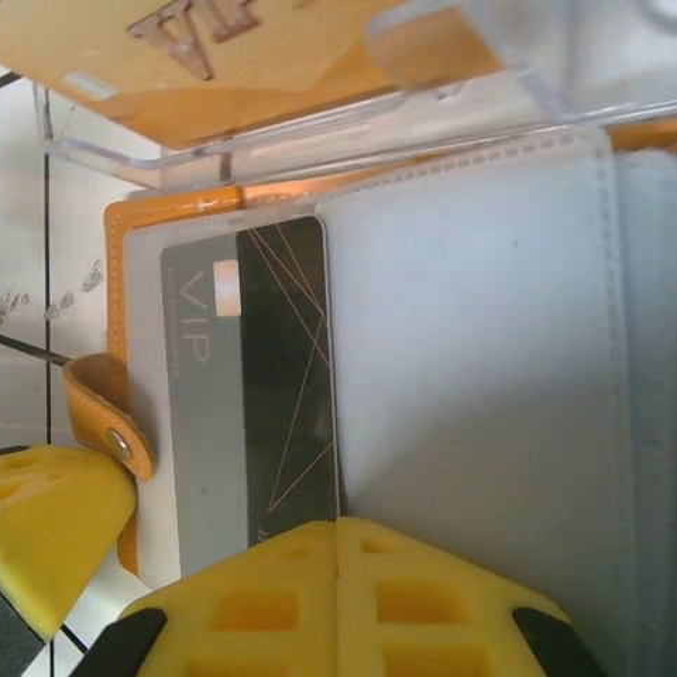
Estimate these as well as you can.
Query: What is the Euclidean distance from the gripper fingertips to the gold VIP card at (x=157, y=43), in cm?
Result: I'd put it at 8.7 cm.
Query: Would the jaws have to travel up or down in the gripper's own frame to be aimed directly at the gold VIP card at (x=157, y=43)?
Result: Go up.
